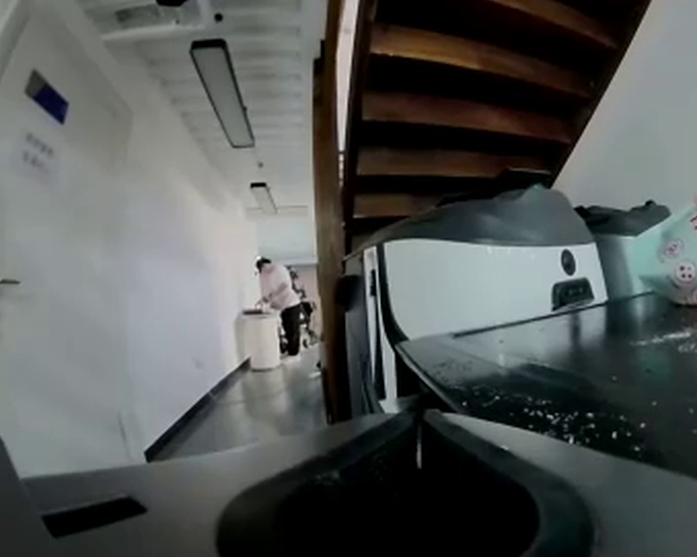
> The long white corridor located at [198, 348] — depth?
Depth: 3.13 metres.
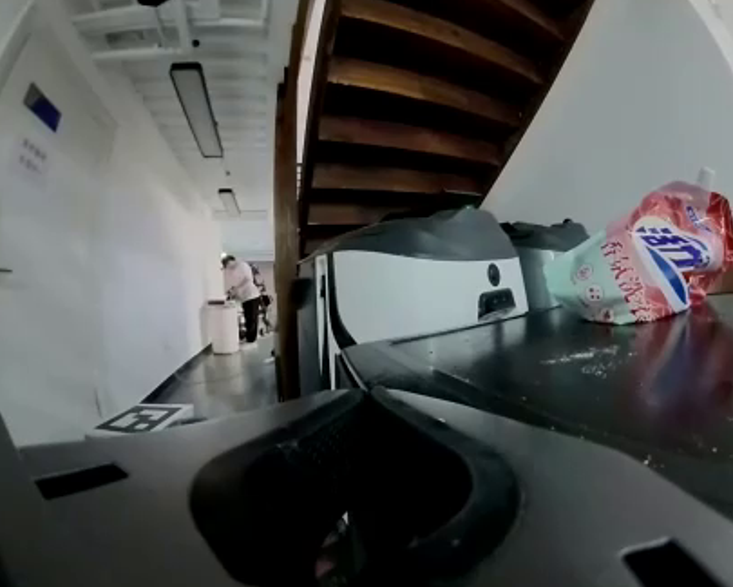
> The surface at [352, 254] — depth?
Depth: 0.64 metres.
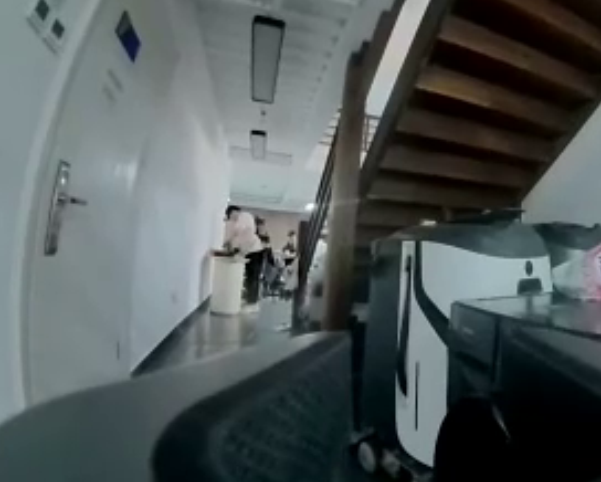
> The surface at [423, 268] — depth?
Depth: 1.17 metres.
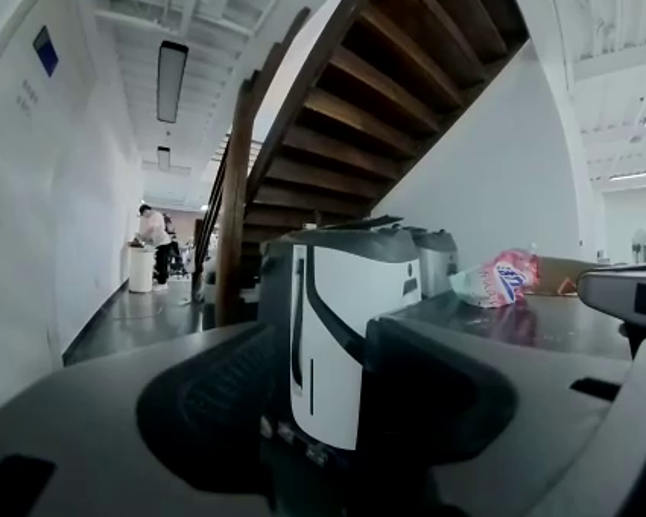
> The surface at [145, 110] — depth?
Depth: 2.29 metres.
